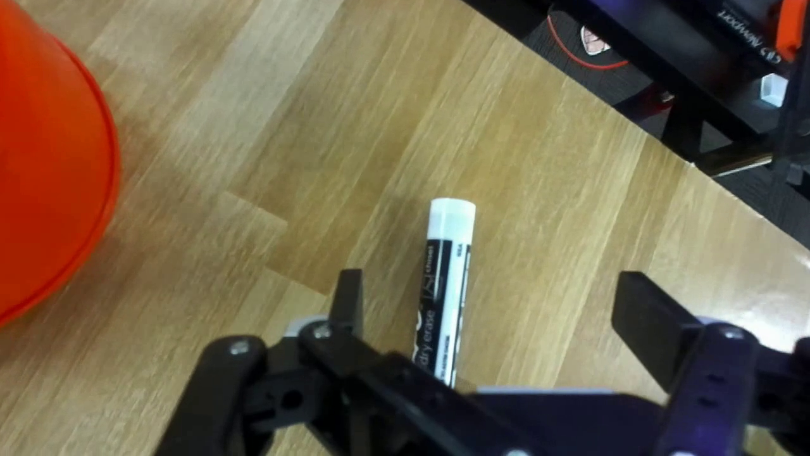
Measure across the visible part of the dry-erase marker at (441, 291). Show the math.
Physical span ≈ 1.7 cm
Edge pixels: (422, 289), (466, 294)
Span in pixels = √((466 - 422)² + (294 - 289)²) = 44 px
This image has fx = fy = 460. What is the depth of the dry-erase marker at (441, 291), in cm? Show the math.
Depth = focal length · physical span / span in pixels = 460 · 1.7 / 44 = 17.8 cm
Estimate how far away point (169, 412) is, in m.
0.162
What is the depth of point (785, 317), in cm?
25.3
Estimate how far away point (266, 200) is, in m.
0.179
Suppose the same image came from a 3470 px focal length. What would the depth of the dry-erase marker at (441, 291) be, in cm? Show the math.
Depth = focal length · physical span / span in pixels = 3470 · 1.7 / 44 = 134.1 cm
